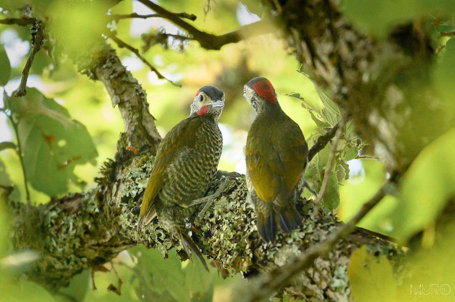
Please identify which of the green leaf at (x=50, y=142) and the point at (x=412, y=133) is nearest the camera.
the point at (x=412, y=133)
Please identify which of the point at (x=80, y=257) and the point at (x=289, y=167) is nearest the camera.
the point at (x=289, y=167)
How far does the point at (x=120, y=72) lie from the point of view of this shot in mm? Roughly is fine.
567 mm
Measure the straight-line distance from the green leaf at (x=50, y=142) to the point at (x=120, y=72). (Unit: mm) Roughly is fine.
108 mm
